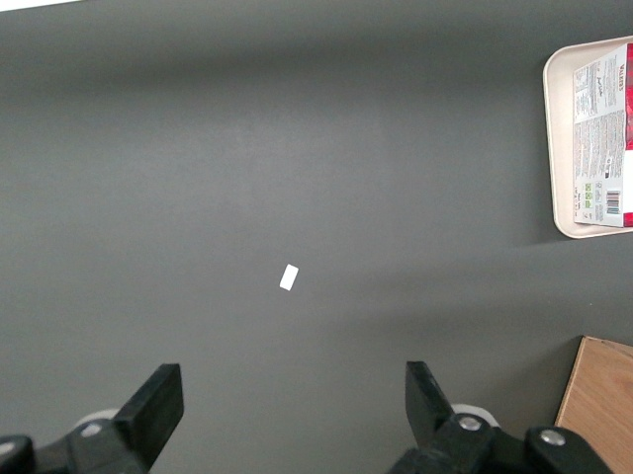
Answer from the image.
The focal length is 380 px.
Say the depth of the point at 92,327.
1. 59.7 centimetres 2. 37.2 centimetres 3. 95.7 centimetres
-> 1
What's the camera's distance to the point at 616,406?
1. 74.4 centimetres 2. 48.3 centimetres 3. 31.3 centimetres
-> 2
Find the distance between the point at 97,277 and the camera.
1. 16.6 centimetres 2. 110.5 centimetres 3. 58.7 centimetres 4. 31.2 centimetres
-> 3
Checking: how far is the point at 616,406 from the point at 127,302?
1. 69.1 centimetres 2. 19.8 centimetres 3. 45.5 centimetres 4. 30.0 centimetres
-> 1
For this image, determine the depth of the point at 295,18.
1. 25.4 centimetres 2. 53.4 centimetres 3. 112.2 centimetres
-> 2
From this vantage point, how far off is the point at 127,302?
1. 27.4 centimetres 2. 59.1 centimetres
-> 2
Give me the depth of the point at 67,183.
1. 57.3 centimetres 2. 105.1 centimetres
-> 1
